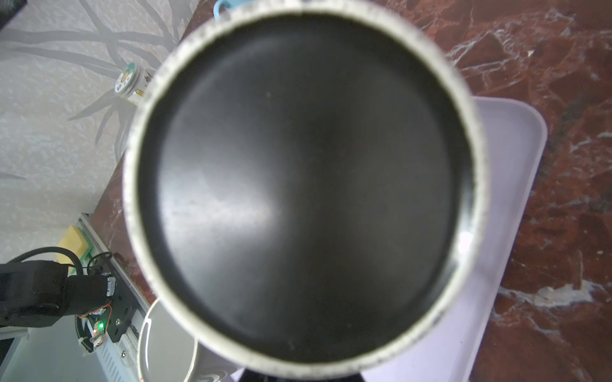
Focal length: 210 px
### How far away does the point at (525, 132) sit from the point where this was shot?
Roughly 19.4 cm.

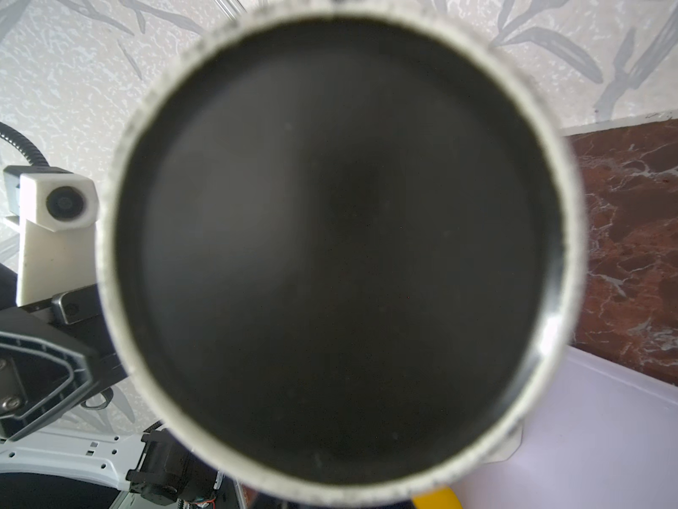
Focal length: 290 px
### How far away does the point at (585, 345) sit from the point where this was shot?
Roughly 28.6 cm.

